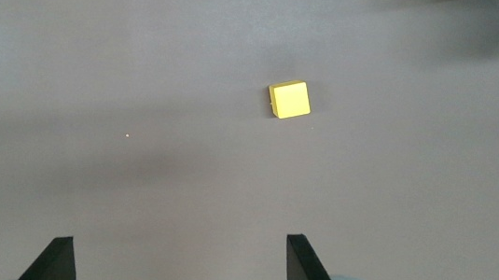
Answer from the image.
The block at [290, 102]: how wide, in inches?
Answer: approx. 2.1 inches
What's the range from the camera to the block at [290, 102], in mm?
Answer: approx. 545 millimetres
